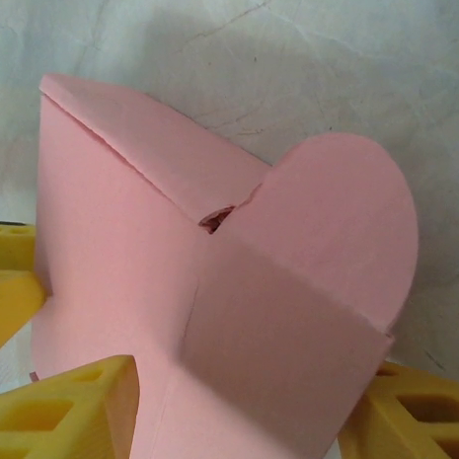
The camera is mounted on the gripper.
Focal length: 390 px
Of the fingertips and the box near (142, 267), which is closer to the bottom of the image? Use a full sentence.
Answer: The fingertips are nearer the bottom of the image than the box near (142, 267).
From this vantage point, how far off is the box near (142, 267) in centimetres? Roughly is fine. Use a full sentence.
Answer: The photo places the box near (142, 267) at a depth of 11 cm.
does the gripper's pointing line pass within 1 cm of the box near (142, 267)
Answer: No.
